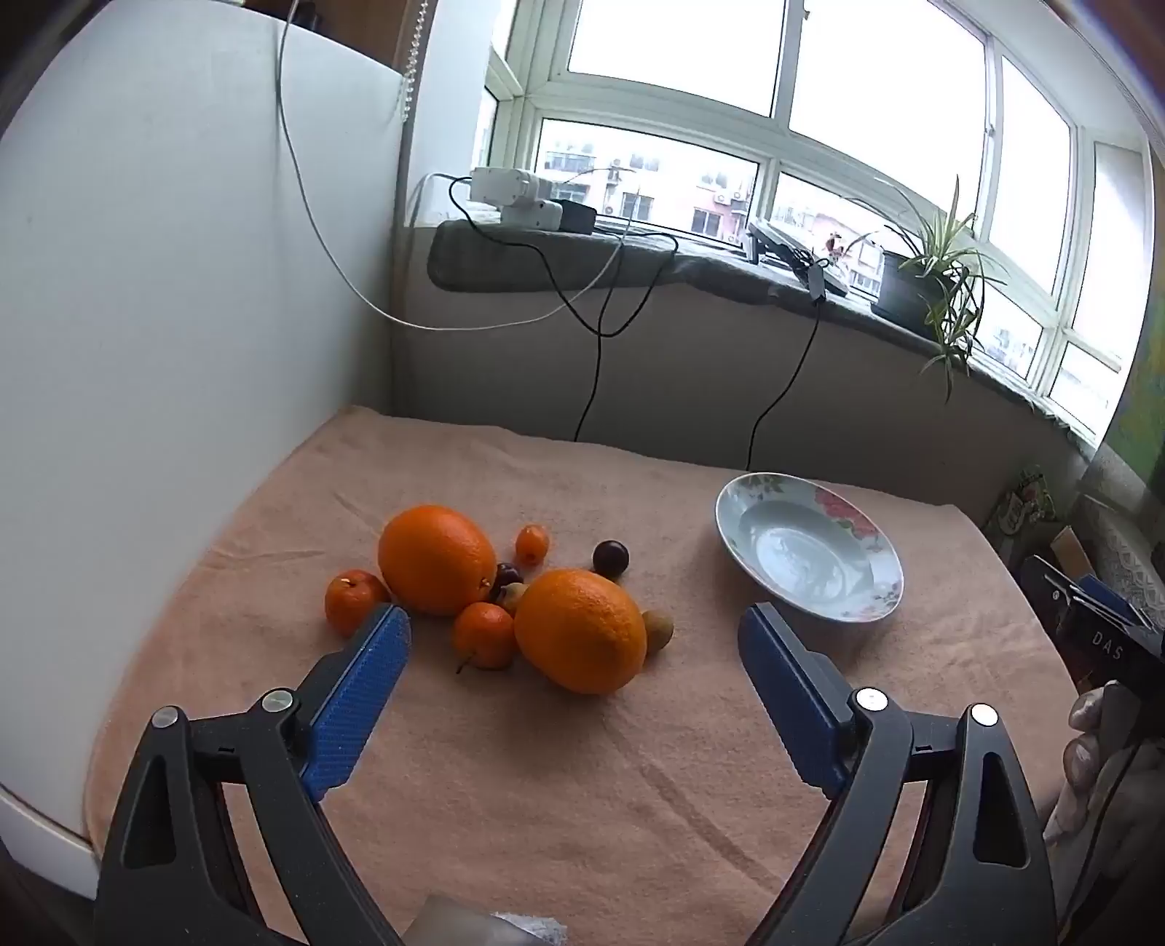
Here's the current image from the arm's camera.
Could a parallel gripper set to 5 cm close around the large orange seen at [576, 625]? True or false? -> false
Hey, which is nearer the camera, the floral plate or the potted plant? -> The floral plate sits closer.
